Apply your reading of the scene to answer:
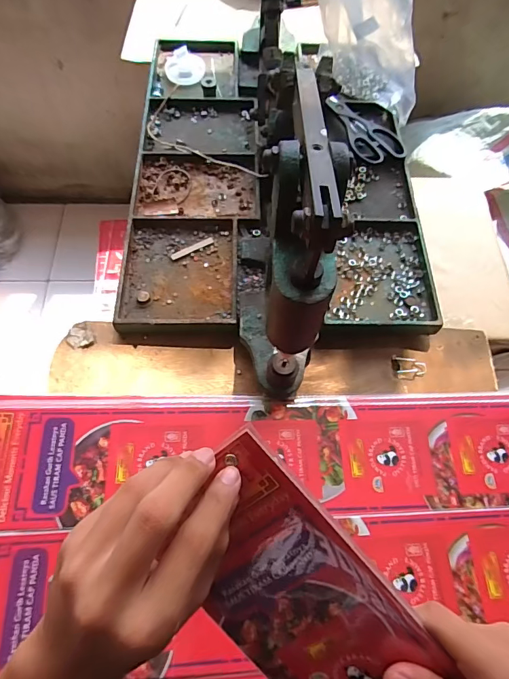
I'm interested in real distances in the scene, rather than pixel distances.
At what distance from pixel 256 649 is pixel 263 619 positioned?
2.3cm

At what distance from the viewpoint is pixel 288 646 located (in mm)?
271

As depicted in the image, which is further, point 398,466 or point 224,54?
point 224,54

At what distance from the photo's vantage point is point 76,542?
210 mm

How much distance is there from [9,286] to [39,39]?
2.286ft

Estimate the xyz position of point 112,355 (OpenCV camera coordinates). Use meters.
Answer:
(-0.153, 0.017, 0.456)

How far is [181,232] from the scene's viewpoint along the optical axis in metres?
0.515

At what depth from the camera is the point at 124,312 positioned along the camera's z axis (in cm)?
46.1

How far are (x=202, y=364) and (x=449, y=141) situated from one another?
99.6cm

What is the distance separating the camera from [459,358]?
1.593 ft

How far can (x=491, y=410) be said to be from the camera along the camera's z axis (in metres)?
0.436

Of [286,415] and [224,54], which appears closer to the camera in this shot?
[286,415]

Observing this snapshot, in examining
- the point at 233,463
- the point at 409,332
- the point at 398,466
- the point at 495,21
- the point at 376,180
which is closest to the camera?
the point at 233,463

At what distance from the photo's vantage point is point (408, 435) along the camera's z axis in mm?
420

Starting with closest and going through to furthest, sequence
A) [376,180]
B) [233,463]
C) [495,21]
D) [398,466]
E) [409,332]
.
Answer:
[233,463], [398,466], [409,332], [376,180], [495,21]

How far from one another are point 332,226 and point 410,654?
25.7 cm

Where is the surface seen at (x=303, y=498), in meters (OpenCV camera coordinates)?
(0.028, 0.090, 0.240)

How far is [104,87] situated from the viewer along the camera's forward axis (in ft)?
3.822

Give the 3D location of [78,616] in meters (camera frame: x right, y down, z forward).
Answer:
(-0.077, 0.122, 0.185)

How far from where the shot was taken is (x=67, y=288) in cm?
136.2

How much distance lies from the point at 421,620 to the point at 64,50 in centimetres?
136.0

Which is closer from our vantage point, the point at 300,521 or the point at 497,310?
the point at 300,521

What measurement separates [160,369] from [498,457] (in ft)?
1.163
